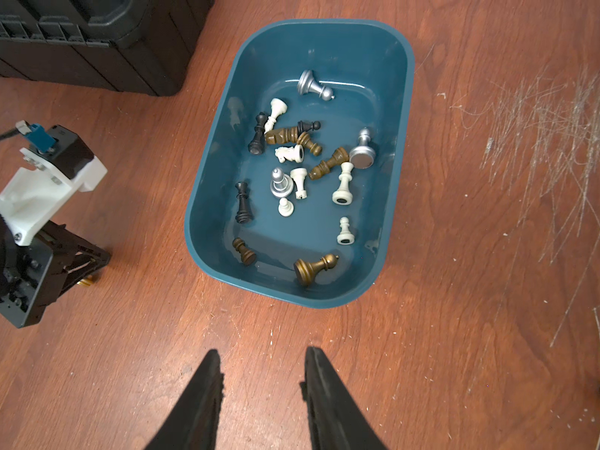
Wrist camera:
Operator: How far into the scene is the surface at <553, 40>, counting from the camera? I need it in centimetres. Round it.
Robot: Estimated at 29 centimetres.
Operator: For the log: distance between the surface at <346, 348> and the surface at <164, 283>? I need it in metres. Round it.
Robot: I get 0.20 metres.
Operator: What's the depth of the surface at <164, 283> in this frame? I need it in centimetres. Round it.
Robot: It's about 26 centimetres away.
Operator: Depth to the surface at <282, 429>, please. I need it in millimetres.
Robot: About 225 millimetres.
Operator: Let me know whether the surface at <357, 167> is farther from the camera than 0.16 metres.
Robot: yes
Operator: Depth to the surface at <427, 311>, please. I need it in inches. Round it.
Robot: Depth: 9 inches.
